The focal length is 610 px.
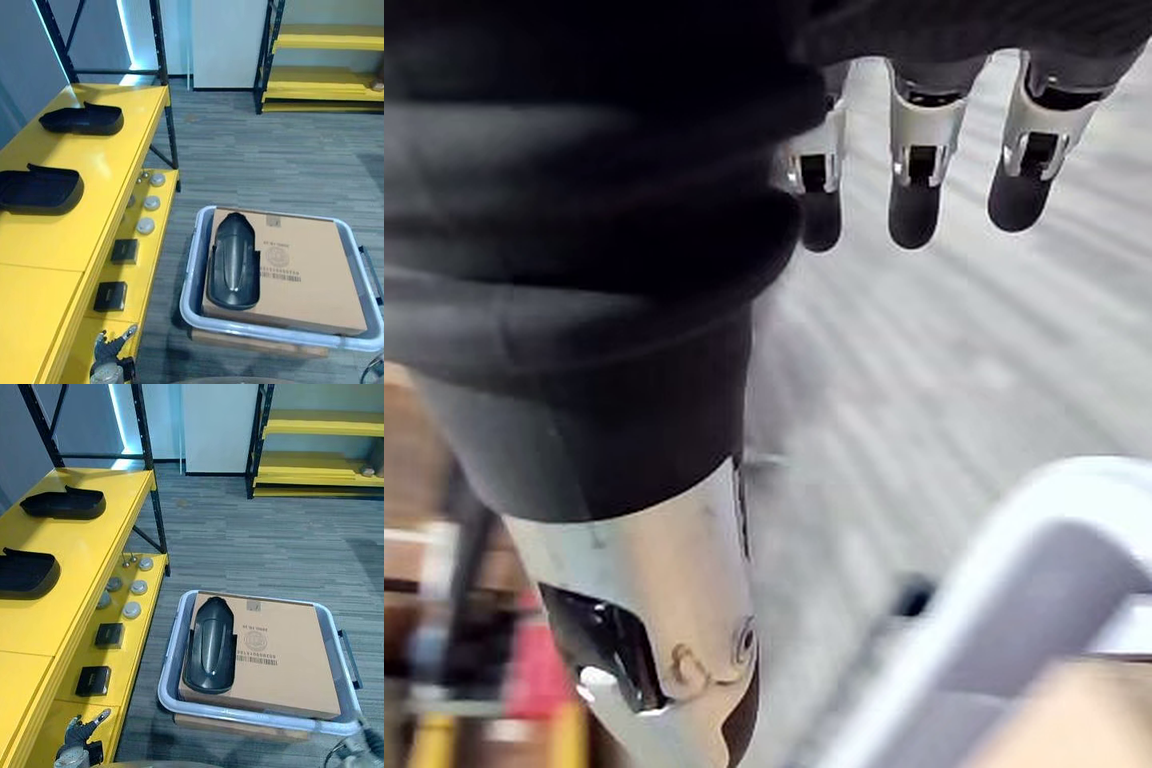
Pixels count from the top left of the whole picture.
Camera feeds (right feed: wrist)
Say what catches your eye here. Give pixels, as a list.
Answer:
- bin (1142, 517)

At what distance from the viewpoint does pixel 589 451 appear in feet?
0.210

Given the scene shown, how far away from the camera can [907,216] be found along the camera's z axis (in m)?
0.166

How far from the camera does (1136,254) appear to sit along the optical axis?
0.818 metres

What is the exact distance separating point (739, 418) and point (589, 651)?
0.121ft

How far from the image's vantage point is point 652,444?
6.6 cm

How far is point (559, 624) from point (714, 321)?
0.047 m

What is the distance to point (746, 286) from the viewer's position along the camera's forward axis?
0.061 m

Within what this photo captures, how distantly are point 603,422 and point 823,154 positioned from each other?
0.100m

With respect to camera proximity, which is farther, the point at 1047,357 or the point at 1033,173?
the point at 1047,357

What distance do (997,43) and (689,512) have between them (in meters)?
0.067

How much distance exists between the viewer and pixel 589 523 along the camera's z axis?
0.229ft

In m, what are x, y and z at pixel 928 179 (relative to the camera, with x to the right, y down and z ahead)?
(0.042, -0.053, 0.155)

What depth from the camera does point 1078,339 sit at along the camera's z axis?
88.0cm

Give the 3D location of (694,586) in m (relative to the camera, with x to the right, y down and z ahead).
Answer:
(-0.009, 0.026, 0.081)

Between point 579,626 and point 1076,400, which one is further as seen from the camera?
point 1076,400

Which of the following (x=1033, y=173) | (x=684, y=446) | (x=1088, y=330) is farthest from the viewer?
(x=1088, y=330)

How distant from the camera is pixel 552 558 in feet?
0.239
